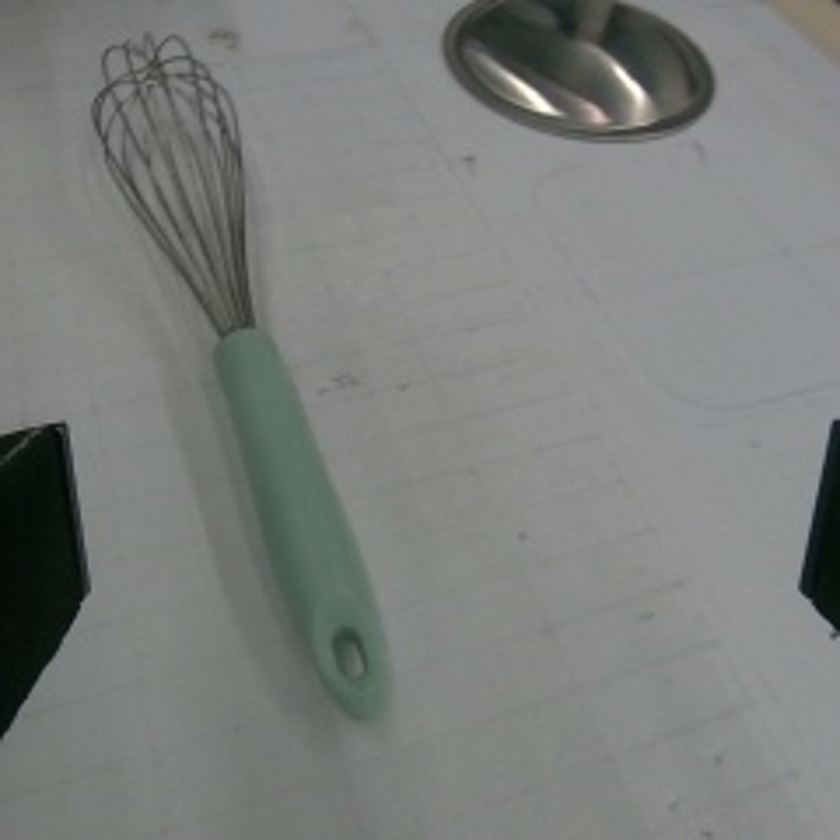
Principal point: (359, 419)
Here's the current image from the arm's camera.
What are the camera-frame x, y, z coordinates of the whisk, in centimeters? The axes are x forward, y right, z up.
35.8, -9.1, 13.7
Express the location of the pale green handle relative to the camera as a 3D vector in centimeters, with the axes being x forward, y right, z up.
22.2, -1.7, -2.8
